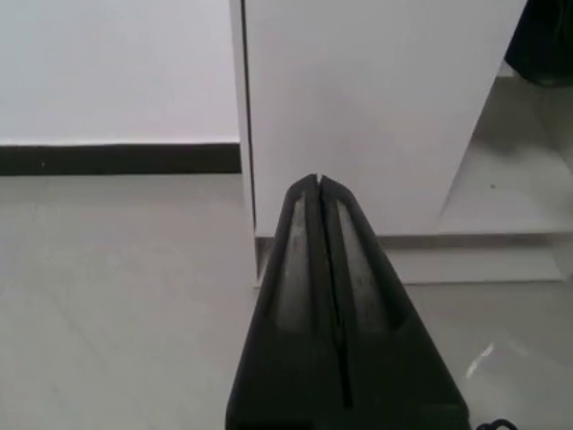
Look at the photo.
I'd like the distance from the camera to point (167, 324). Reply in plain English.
In this image, the depth of point (167, 324) is roughly 60.1 cm.

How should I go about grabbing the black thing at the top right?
Re-aim the camera to see all of it first, then open the fingers and approach clear of the white panel's edge.

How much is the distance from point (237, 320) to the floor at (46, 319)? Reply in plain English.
The actual distance between point (237, 320) and the floor at (46, 319) is close to 25.7 cm.

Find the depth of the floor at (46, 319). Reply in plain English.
From where the picture was taken, the floor at (46, 319) is about 60.0 cm away.

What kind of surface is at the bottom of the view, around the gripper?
Smooth, light grey floor

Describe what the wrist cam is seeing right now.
The black gripper fingers are closed together in the center, pointing ahead. Beyond them is a plain white panel that looks like part of a cabinet or desk, next to a white wall with a dark baseboard. A black object is partly visible at the upper right, and the floor is pale and slightly shiny.

